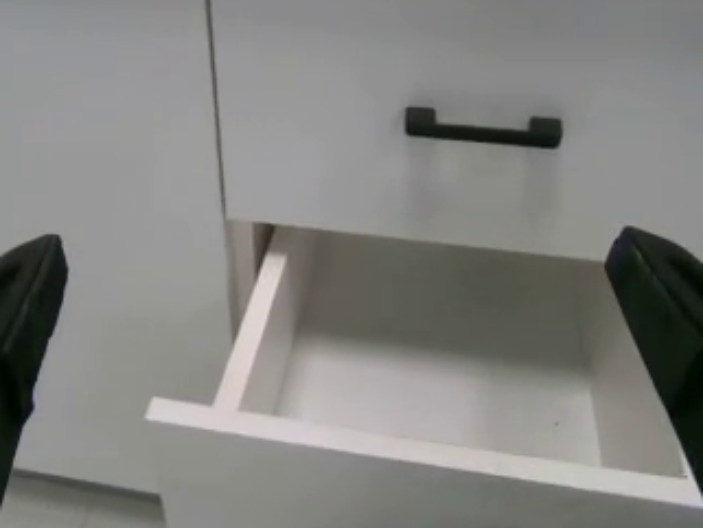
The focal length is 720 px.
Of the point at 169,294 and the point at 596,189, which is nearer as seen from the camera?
the point at 596,189

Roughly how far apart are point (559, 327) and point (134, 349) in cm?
41.9

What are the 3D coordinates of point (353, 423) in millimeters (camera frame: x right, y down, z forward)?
(1, 142, 632)

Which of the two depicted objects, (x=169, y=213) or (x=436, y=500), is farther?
(x=169, y=213)

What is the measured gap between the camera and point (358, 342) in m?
0.70

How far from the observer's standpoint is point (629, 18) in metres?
0.45

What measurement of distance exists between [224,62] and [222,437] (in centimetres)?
24.8

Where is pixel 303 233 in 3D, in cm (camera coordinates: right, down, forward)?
(-4.4, -2.6, 63.9)

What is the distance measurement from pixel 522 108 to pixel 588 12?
0.225 ft

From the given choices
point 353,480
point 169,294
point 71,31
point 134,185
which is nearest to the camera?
point 353,480

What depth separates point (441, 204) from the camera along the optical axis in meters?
0.54

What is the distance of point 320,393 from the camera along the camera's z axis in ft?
2.15

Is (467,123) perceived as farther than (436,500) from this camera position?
Yes

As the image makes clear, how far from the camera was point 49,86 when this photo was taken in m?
0.51

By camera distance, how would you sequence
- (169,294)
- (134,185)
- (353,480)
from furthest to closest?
1. (169,294)
2. (134,185)
3. (353,480)

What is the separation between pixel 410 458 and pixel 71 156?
34.6 cm

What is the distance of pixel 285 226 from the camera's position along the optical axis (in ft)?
2.00

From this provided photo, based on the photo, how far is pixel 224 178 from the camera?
1.799 feet

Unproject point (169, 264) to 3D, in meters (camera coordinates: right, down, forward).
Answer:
(-0.155, 0.001, 0.601)

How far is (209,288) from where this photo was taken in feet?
2.01

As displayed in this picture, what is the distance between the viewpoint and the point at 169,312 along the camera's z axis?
2.084ft

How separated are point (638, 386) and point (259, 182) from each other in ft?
1.08

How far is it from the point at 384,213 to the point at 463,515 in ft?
0.74
